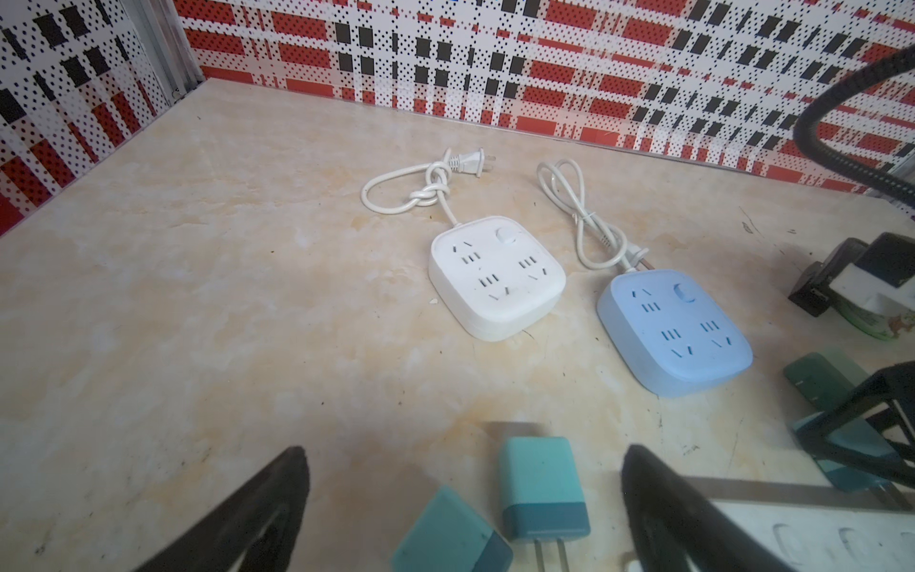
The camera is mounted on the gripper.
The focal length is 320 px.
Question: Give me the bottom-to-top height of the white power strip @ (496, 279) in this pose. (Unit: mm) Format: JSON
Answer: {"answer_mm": 34}

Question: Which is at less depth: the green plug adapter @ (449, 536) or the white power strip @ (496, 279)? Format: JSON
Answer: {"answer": "green plug adapter"}

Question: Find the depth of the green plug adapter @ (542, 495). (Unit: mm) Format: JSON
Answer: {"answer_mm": 170}

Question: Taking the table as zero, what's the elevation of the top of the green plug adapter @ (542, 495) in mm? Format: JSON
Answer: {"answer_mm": 27}

